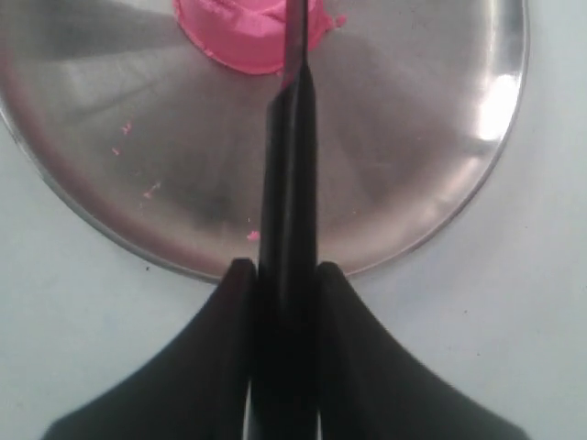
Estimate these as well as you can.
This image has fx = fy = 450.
depth from camera for the plate seen at x=413, y=138
[cm] 23.9
depth from camera for the knife seen at x=292, y=165
[cm] 12.0
depth from camera for the surface at x=182, y=87
[cm] 21.8
depth from camera for the surface at x=371, y=237
[cm] 22.4
depth from camera for the surface at x=291, y=197
[cm] 11.7
depth from camera for the surface at x=548, y=272
[cm] 24.9
How far is the surface at x=151, y=160 from me, looking through this camera (cm)? 21.1
